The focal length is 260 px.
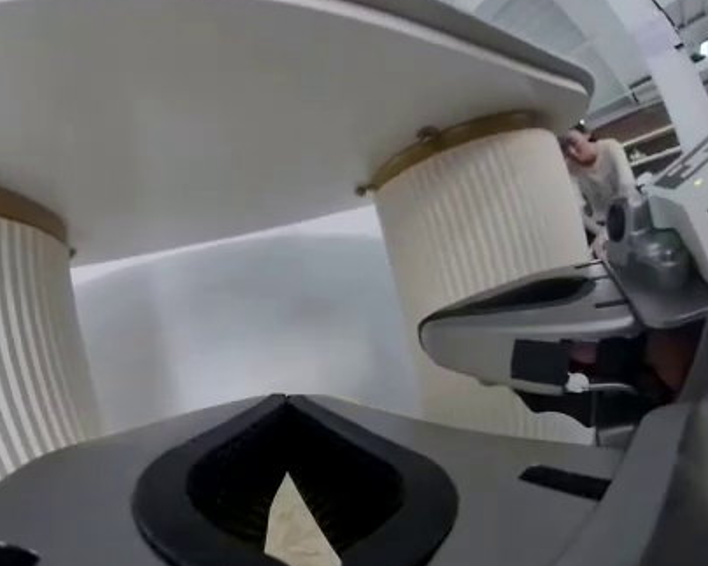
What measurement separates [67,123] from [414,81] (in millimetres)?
254

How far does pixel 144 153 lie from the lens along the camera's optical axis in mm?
152

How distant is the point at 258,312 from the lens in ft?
1.91

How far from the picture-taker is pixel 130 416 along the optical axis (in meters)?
0.42

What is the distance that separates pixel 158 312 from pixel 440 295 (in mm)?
546

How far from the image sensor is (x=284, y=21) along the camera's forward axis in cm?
9.8

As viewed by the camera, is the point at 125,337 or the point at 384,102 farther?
the point at 125,337

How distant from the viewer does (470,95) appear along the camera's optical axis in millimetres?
222

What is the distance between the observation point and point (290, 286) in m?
0.62

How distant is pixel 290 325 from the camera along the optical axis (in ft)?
2.01

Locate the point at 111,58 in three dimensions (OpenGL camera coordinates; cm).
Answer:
(-11.0, 11.3, -6.7)

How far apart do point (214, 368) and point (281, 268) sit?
282 mm

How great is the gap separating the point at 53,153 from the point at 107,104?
0.07 metres

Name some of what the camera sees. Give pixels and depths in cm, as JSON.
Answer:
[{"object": "tabletop", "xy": [151, 65], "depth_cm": 8.6}]

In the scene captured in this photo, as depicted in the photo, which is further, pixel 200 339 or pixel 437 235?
pixel 200 339

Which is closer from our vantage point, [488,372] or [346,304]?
[488,372]

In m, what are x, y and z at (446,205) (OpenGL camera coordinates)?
(0.104, 0.083, -0.292)

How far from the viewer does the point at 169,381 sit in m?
0.47
